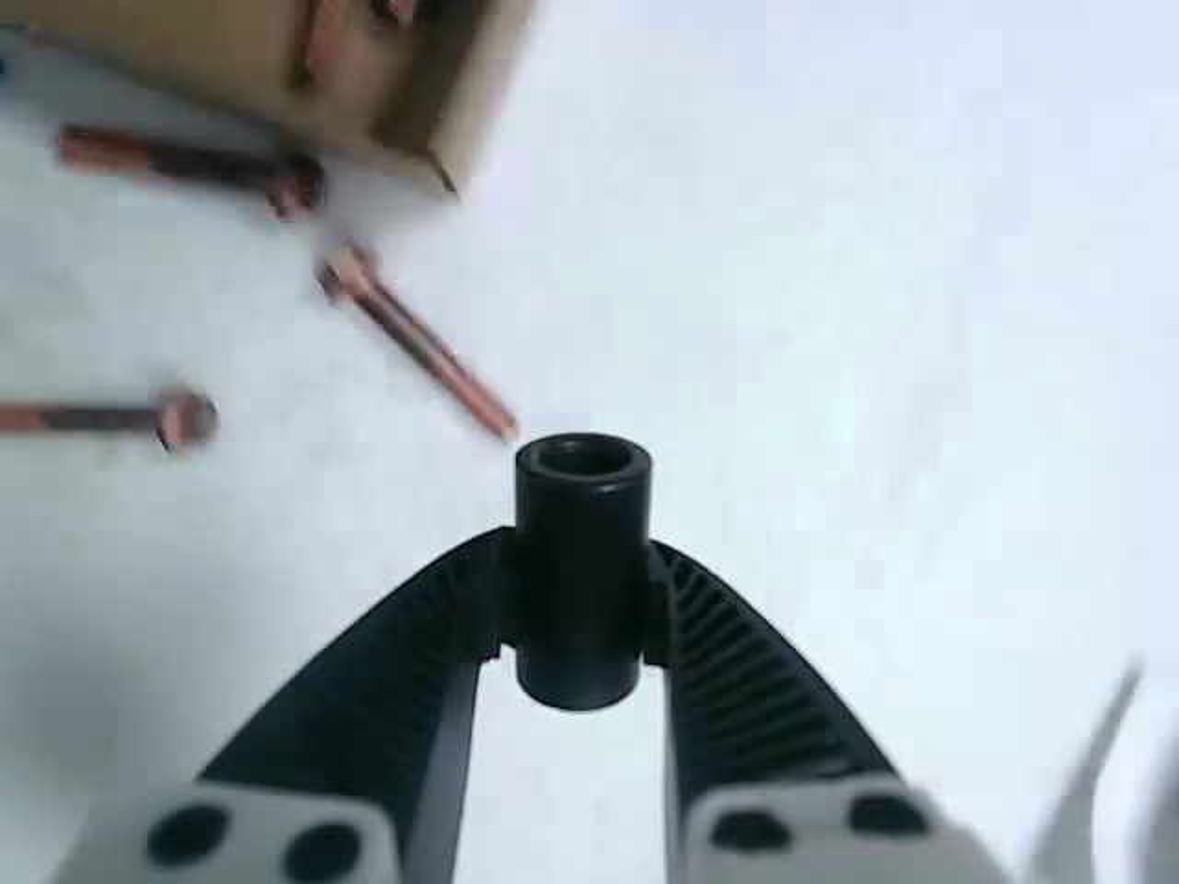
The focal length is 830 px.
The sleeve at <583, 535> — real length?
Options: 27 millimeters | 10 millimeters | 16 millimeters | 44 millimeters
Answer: 44 millimeters
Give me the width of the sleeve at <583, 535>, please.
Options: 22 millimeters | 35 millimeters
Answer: 22 millimeters
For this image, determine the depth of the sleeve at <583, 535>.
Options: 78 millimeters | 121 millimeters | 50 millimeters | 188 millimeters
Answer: 121 millimeters
